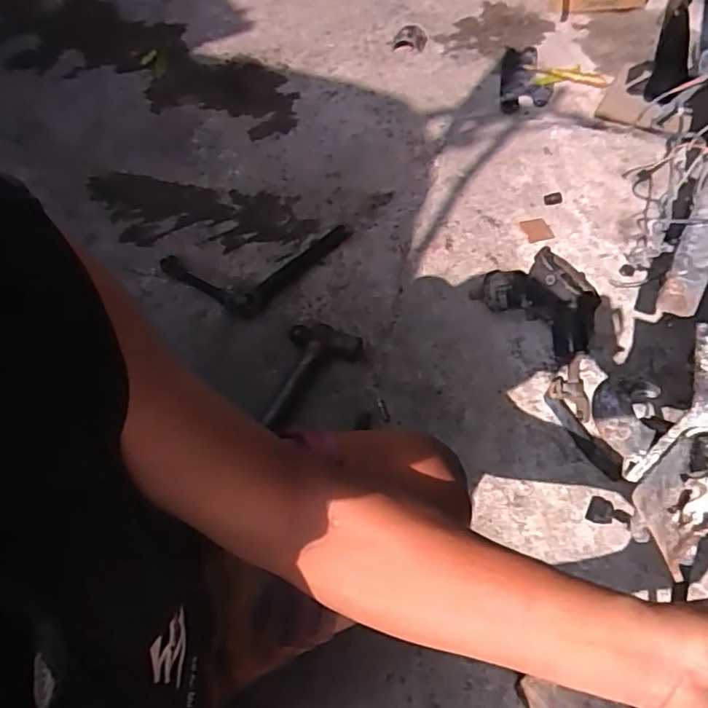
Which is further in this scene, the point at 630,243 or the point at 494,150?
the point at 494,150

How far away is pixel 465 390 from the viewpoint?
33.56 inches

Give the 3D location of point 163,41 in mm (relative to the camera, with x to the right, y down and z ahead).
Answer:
(-467, -765, 1389)

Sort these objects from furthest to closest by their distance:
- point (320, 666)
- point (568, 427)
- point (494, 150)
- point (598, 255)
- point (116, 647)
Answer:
point (494, 150) > point (598, 255) > point (568, 427) > point (320, 666) > point (116, 647)

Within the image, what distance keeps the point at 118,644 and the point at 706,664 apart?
1.077 ft

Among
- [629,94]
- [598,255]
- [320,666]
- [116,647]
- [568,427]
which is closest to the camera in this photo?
[116,647]

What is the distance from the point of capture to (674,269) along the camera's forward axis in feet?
1.795

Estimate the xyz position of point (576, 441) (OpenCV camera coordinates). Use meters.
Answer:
(0.315, 0.123, 0.803)

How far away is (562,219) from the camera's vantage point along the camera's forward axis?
103.6 cm

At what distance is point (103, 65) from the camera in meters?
1.338

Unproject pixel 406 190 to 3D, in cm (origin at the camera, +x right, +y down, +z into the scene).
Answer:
(10.4, -32.3, 111.9)

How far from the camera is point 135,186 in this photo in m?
1.144

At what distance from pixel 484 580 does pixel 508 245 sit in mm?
740

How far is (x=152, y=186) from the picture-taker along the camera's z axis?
45.03 inches

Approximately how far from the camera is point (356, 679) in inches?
26.76

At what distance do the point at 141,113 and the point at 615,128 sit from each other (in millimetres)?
1042

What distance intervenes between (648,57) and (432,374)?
111.0cm

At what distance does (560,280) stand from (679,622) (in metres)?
0.524

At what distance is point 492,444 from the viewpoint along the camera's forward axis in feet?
2.666

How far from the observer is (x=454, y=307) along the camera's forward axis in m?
0.927

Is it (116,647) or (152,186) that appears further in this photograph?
(152,186)

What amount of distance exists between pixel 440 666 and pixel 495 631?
0.383 metres
